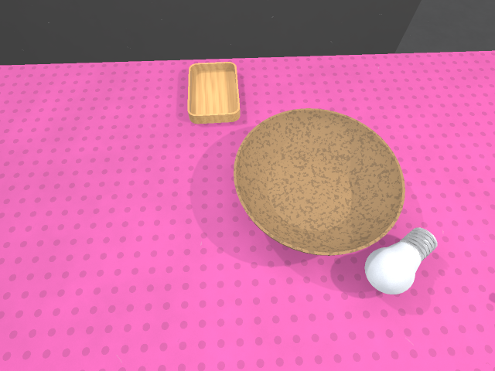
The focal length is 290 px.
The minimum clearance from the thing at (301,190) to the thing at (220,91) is 2 inches.
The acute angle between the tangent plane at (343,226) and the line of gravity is 55°.
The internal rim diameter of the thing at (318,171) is 7 inches.
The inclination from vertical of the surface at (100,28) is 0°.
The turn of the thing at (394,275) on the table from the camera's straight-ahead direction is 53°.
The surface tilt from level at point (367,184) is 40°.
